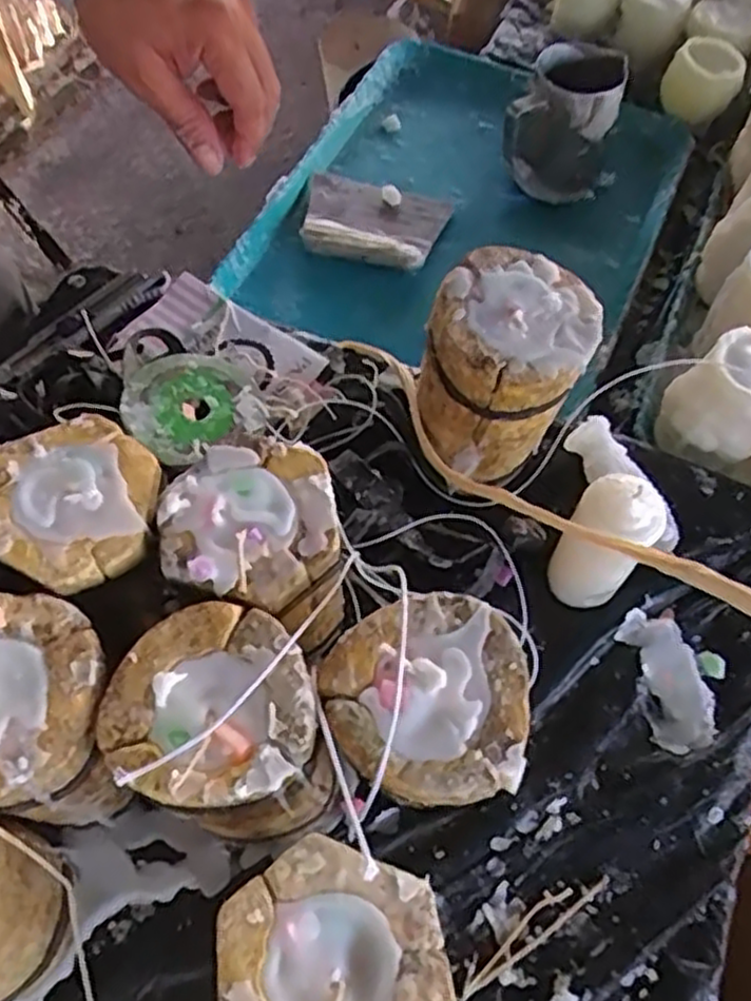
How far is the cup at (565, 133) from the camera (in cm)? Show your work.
Edge pixels: (563, 42), (563, 204)
True size ≈ 15.3 cm
Size in pixels = 204 - 42 = 162 px
Focal length ≈ 770 px
Depth = focal length × true size / size in pixels = 770 × 15.3 / 162 = 72.7 cm
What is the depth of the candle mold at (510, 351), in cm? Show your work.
Edge pixels: (563, 267), (447, 465)
True size ≈ 14.1 cm
Size in pixels = √((563 - 447)² + (465 - 267)²) = 229 px
Depth = focal length × true size / size in pixels = 770 × 14.1 / 229 = 47.4 cm
